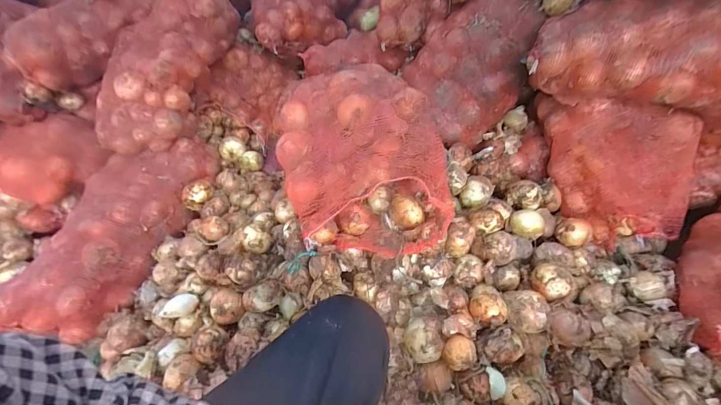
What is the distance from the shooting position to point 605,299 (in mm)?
714

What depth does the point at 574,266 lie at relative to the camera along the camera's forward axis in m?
0.827

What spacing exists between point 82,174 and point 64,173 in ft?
0.181

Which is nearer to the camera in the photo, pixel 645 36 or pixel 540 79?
pixel 645 36

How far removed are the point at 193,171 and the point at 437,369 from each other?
0.977m

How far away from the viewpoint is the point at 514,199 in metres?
0.957

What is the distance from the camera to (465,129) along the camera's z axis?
107.6 cm

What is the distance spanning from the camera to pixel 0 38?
1297mm

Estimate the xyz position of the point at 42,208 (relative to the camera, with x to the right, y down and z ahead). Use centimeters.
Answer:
(-108.2, 1.9, 114.1)

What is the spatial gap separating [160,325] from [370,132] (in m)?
0.695

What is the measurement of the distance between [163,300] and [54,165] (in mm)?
711

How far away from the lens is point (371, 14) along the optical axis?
1233mm

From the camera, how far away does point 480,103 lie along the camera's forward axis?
1036mm

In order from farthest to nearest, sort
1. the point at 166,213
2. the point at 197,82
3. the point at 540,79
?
the point at 197,82, the point at 166,213, the point at 540,79

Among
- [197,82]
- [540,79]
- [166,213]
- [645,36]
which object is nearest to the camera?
[645,36]

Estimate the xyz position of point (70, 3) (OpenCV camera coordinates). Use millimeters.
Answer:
(-1161, -795, 1342)

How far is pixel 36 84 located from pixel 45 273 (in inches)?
37.63

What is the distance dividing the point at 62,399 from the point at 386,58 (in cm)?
126.1

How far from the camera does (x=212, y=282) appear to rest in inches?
33.67

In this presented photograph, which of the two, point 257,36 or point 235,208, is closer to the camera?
point 235,208

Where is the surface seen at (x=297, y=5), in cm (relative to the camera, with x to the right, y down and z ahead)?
(-23.3, -73.3, 124.6)

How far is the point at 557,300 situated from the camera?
0.753 m
